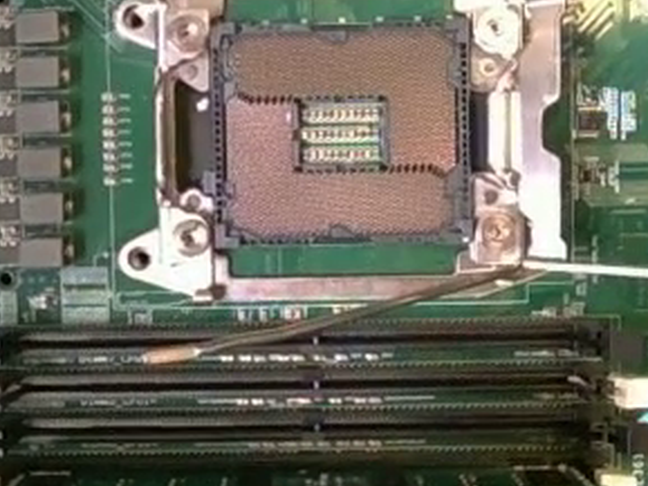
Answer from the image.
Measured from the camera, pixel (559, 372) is 20.8 centimeters away.
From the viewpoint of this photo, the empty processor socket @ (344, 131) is 20.4 centimeters away.
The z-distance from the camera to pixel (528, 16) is 20.0 centimeters.
